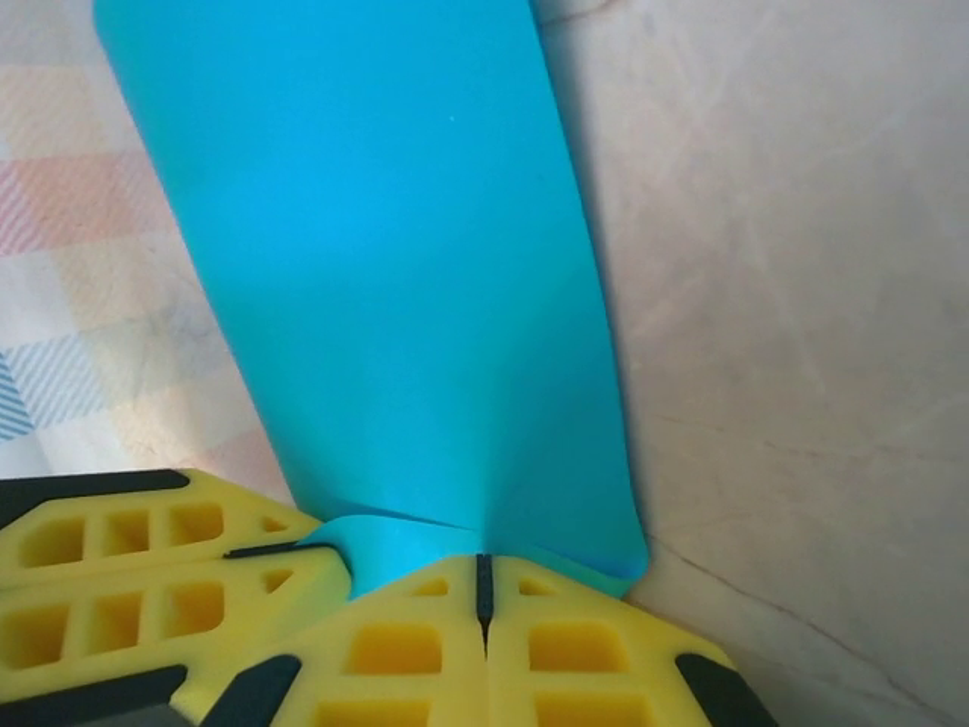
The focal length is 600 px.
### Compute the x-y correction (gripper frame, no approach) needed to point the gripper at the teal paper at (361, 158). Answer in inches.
left by 0.7 inches; up by 2.4 inches

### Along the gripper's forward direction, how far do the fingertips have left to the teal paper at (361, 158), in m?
roughly 0.021 meters

